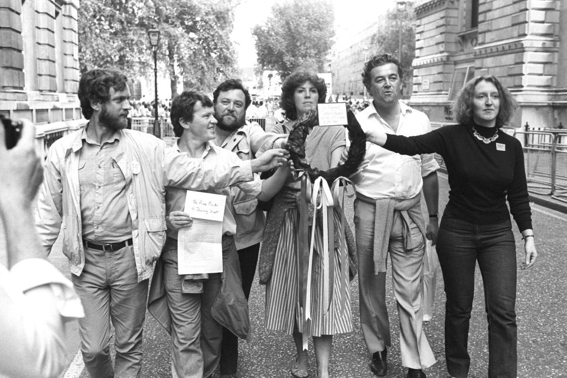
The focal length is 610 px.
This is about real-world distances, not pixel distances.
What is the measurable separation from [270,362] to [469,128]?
7.17ft

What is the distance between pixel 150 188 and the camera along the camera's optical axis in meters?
3.48

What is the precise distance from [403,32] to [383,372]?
5835 centimetres

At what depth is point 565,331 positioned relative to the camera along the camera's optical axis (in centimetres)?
499

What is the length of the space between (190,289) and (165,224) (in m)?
0.43

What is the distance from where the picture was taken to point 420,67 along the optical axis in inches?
1415

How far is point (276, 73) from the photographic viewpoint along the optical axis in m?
67.6

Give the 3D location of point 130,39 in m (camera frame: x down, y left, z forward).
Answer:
(-8.75, 8.96, 35.59)

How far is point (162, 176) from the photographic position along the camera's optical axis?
3.60m

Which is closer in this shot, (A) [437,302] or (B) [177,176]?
(B) [177,176]

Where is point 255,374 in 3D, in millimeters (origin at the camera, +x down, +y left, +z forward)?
(1302, 197, 4250)

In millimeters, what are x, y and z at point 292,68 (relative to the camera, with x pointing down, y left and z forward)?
(-13021, -987, 65375)

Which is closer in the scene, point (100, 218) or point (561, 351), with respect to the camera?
point (100, 218)

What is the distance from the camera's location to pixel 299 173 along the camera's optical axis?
3809 mm

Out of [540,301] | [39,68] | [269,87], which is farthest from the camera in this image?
[269,87]

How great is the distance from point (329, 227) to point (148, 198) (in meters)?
1.12

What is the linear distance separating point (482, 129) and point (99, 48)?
33.2m

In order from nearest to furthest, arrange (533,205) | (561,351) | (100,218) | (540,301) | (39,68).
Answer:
(100,218) → (561,351) → (540,301) → (533,205) → (39,68)

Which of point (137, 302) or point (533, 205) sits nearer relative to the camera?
point (137, 302)

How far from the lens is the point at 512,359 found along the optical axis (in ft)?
12.2

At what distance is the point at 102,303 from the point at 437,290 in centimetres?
389

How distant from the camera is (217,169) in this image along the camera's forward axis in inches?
145

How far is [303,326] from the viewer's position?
3.83 meters
